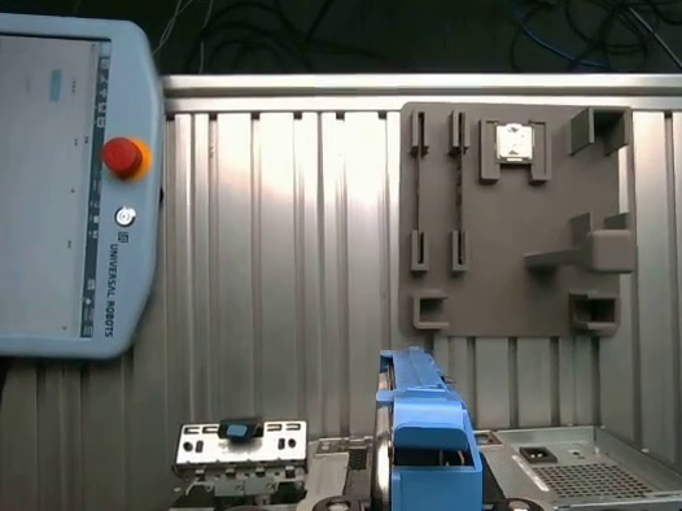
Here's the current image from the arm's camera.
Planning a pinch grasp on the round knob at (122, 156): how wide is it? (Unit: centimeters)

Just about 3.0 cm.

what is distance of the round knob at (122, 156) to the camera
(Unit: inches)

16.6 in from the camera.

